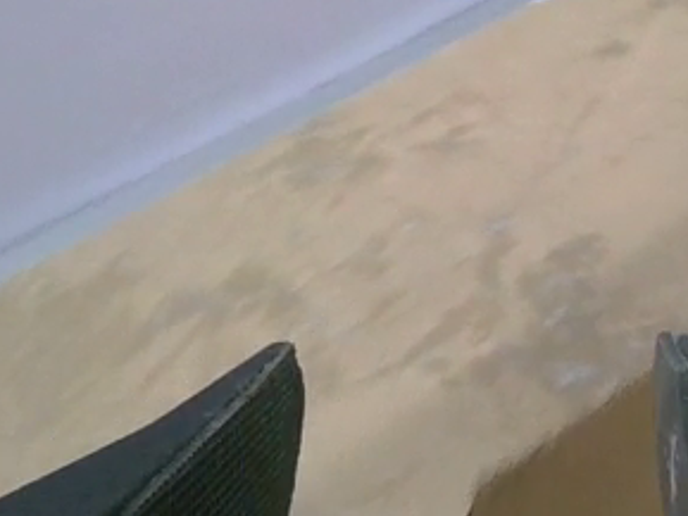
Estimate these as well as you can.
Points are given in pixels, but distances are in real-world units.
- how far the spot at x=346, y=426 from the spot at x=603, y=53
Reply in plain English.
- 29.5 cm or so.
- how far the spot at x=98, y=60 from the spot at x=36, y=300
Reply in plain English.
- 13.8 cm or so.
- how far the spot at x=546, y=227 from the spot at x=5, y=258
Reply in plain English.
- 31.0 cm or so.
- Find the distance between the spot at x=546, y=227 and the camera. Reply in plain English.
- 57.6 cm from the camera.
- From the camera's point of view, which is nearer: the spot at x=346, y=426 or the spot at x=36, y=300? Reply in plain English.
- The spot at x=346, y=426 is closest.
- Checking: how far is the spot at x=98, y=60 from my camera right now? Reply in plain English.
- 60.3 cm or so.
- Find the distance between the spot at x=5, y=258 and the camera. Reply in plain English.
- Close to 63.4 cm.
